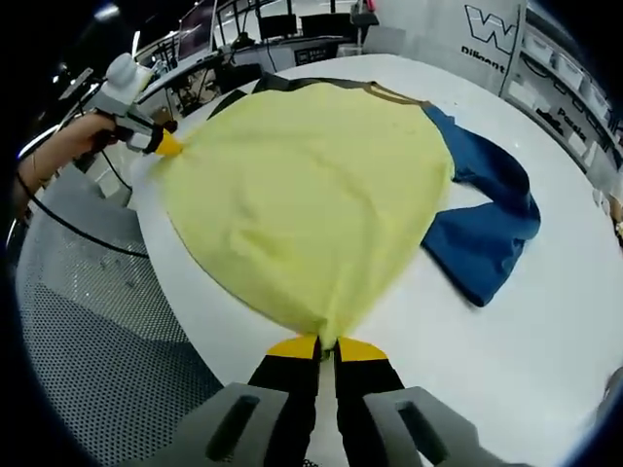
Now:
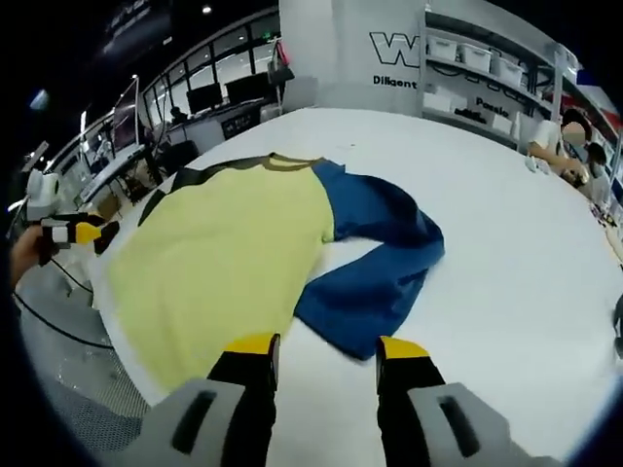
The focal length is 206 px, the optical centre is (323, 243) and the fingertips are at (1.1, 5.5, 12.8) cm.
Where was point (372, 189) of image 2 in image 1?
[482, 148]
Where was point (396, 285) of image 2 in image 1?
[512, 243]
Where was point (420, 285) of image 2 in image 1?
[519, 253]
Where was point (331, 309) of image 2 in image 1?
[455, 247]
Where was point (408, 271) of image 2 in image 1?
[517, 235]
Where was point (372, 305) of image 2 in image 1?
[489, 254]
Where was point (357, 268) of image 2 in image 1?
[480, 214]
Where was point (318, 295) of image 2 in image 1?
[445, 228]
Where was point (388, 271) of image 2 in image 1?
[503, 229]
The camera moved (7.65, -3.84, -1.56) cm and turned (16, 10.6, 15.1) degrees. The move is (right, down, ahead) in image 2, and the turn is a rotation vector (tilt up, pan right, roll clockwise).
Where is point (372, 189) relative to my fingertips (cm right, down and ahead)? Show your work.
In image 1: (482, 148)
Lens distortion: too large to triangulate
Depth ≈ 29.5 cm
Right of the camera ≈ 7.4 cm
Down from the camera ≈ -8.1 cm
Offset = (right, down, depth) - fingertips = (7.4, -8.1, 29.5) - (1.1, 5.5, 12.8) = (6.3, -13.6, 16.7) cm
Is that point where the fingertips would close? no
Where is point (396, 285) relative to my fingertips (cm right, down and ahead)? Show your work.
In image 1: (512, 243)
Lens distortion: too large to triangulate
Depth ≈ 16.9 cm
Right of the camera ≈ 6.4 cm
Down from the camera ≈ 3.7 cm
Offset = (right, down, depth) - fingertips = (6.4, 3.7, 16.9) - (1.1, 5.5, 12.8) = (5.3, -1.8, 4.1) cm
Is that point where the fingertips would close? no
